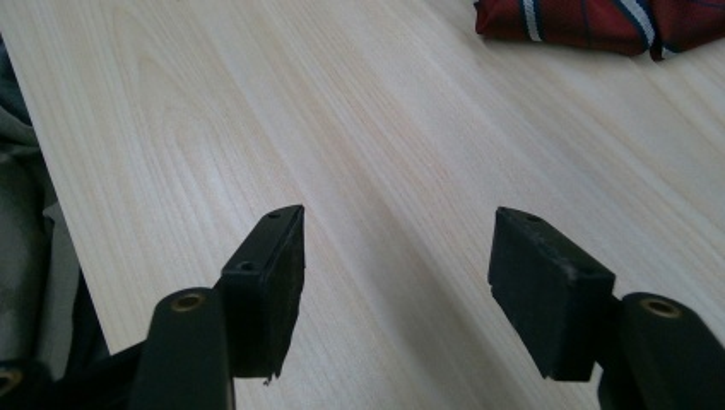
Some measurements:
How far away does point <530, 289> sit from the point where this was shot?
Point <530, 289> sits 3.2 inches from the camera.
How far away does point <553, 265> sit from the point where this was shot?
Point <553, 265> sits 2.9 inches from the camera.
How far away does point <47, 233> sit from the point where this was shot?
Point <47, 233> sits 10.0 inches from the camera.
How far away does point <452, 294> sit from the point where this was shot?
Point <452, 294> sits 5.6 inches from the camera.
